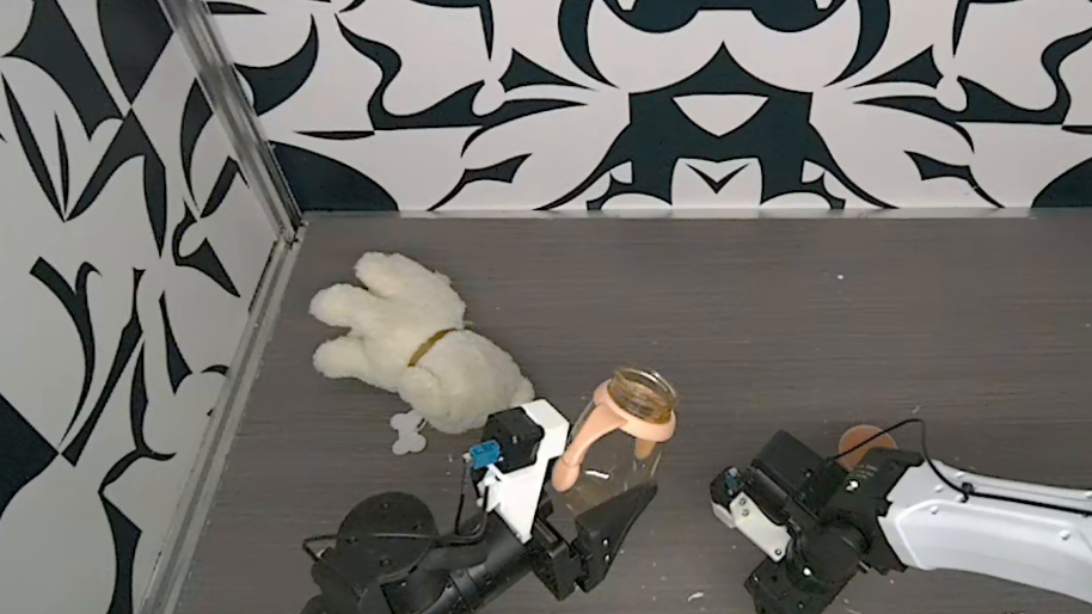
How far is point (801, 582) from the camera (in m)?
0.778
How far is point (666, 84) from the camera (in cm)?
111.0
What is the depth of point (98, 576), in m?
0.897
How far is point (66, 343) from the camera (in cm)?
85.6
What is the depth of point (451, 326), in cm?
101.3
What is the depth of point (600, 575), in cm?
64.1
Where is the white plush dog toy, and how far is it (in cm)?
(408, 335), 98.0 cm
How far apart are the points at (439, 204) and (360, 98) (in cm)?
18.8
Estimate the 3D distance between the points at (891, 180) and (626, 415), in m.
0.723
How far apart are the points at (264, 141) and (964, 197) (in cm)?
93.8
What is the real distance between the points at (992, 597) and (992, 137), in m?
0.593
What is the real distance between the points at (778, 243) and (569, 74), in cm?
36.8
